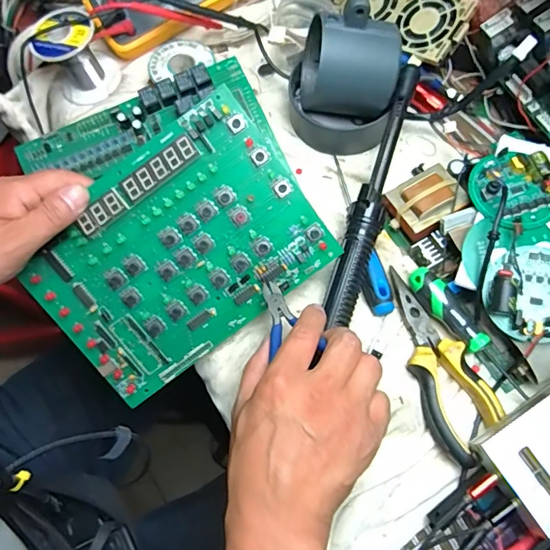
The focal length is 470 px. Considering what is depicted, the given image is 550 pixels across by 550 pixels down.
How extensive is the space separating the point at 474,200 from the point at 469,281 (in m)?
0.070

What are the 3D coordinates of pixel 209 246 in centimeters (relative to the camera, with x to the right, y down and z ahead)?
(-5.2, -2.3, 36.9)

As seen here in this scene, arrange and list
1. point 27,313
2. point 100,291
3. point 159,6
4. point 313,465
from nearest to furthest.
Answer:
point 313,465 → point 100,291 → point 159,6 → point 27,313

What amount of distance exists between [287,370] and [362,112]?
264mm

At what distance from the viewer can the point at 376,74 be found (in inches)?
15.68

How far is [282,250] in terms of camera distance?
0.374m

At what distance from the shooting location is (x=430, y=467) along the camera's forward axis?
34.8 cm

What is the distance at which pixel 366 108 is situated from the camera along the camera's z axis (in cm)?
42.5

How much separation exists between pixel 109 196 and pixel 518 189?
0.321m

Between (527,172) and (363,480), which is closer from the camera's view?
(363,480)

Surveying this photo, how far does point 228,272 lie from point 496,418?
0.748 feet

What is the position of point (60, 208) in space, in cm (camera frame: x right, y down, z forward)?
(-15.5, -4.8, 33.5)

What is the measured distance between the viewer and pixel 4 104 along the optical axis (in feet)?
1.602

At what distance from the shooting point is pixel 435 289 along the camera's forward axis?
37.4cm

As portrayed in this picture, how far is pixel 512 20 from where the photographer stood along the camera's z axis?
0.405 metres

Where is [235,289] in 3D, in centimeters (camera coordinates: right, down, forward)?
(-3.2, 1.2, 37.7)

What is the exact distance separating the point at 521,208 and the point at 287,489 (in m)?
0.275

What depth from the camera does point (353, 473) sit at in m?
0.281

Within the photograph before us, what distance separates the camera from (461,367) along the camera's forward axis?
13.96 inches

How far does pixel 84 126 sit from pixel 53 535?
1.138 ft

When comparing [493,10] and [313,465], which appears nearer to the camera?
[313,465]

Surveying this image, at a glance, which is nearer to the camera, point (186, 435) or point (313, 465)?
point (313, 465)

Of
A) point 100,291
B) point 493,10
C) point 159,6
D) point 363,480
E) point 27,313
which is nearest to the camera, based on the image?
point 363,480
